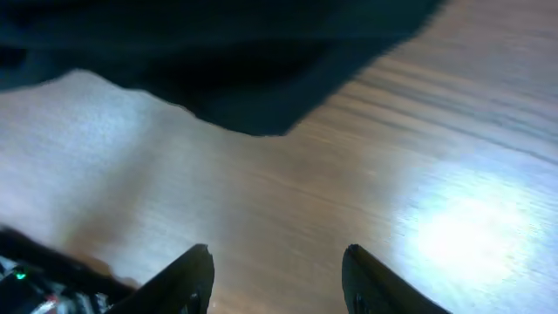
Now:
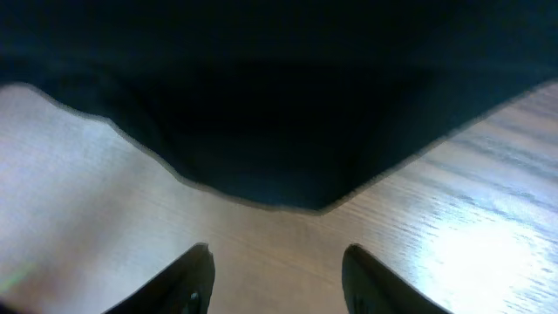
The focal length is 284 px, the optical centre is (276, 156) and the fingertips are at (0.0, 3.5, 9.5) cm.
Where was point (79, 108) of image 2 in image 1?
[123, 85]
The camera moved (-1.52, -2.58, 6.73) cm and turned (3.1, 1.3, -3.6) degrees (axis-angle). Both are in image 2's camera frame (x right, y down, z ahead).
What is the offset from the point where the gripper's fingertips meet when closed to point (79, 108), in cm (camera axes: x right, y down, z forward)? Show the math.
Match in image 1: (123, 85)
Lens distortion: small
Without the rotation = (123, 85) rotated by (-3.1, -1.3, 3.6) degrees = (121, 91)
Disparity in x = 121 - 79 = 42 px
Pixels from centre = 121 - 276 = -155 px
Depth = (focal length * move right - pixels from centre * move ahead) / disparity = (284 * (-1.52) - (-155) * 6.73) / 42 = (-431.68 - (-1043.15)) / 42 = 611.47 / 42 = 14.6 cm
Right of the camera: about -10.3 cm
Down from the camera: about -2.5 cm
Offset = (right, down, depth) - fingertips = (-10.3, -2.5, 14.6) - (0.0, 3.5, 9.5) = (-10.3, -6.0, 5.1) cm
Would the fingertips close on that exact spot? no
